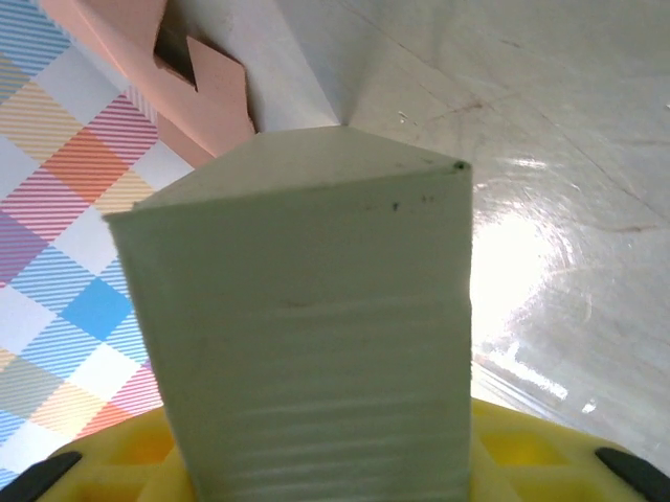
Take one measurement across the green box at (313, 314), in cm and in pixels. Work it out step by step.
Physical size ≈ 4.2 cm
Edges: (137, 314), (470, 314)
Size in pixels = 470 - 137 = 333 px
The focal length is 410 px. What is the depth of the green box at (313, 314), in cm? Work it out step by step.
Depth = focal length * physical size / size in pixels = 410 * 4.2 / 333 = 5.2 cm
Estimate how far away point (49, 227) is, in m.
0.648
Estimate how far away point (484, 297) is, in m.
0.230
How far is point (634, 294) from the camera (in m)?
0.133
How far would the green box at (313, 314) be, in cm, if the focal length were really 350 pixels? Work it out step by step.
Depth = focal length * physical size / size in pixels = 350 * 4.2 / 333 = 4.4 cm
